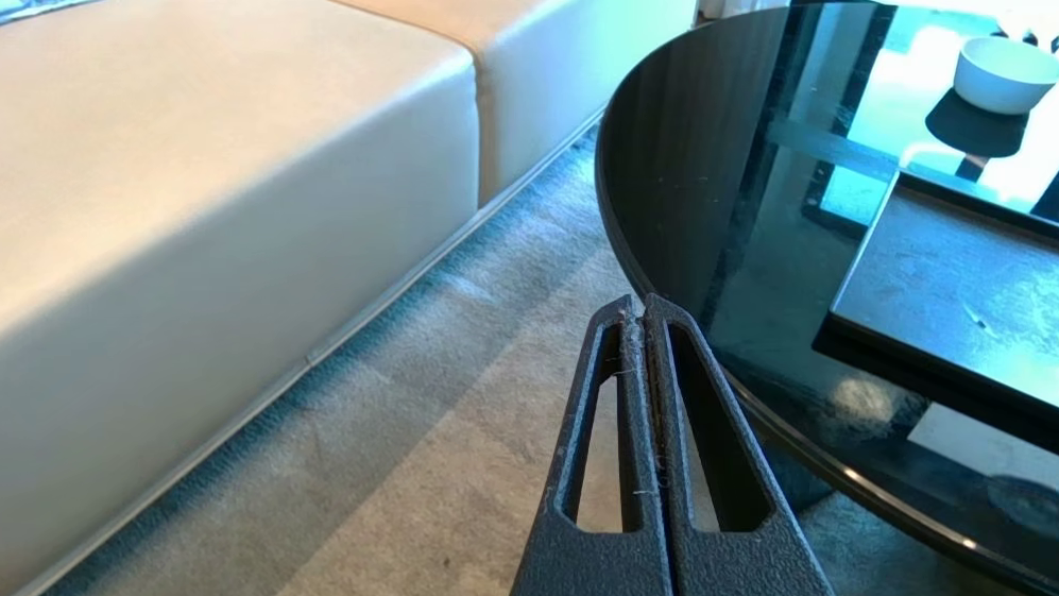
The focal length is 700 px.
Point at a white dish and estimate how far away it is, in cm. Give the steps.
Pixel: (1007, 73)
Edges: (957, 64), (1050, 88)
Size in pixels = √((1050 - 957)² + (88 - 64)²) = 96 px
Physical size ≈ 10.2 cm
Distance = focal length × physical size / size in pixels = 700 × 10.2 / 96 = 74.4 cm
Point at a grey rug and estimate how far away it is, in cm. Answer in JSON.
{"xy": [299, 589], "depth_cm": 80.6}
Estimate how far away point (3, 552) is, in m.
0.601
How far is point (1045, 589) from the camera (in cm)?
40.7
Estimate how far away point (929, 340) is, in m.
0.526
